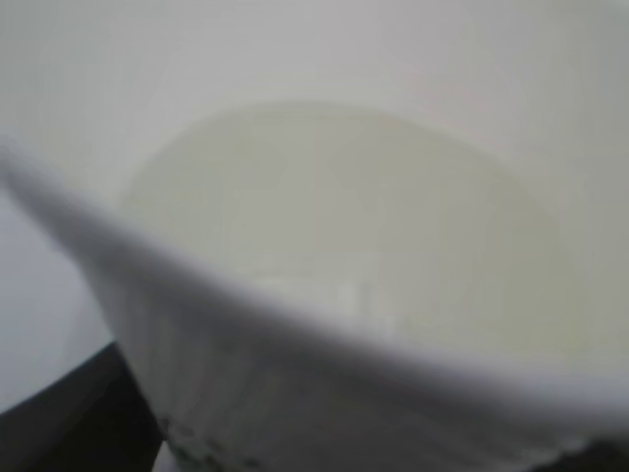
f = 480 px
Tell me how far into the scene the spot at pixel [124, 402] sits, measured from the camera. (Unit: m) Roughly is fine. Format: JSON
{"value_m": 0.08}

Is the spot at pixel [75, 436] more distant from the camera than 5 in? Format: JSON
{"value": false}

